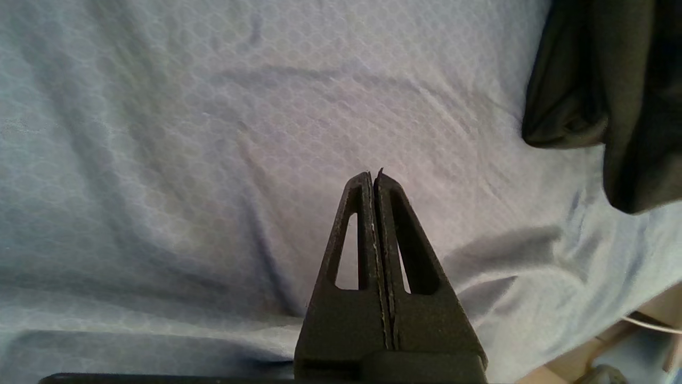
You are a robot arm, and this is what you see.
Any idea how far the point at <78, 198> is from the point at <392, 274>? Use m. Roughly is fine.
0.13
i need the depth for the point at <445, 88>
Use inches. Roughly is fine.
9
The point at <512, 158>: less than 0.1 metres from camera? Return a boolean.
False
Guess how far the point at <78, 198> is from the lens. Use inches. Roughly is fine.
5
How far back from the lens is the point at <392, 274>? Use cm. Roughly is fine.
9
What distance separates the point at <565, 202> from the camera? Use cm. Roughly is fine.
35
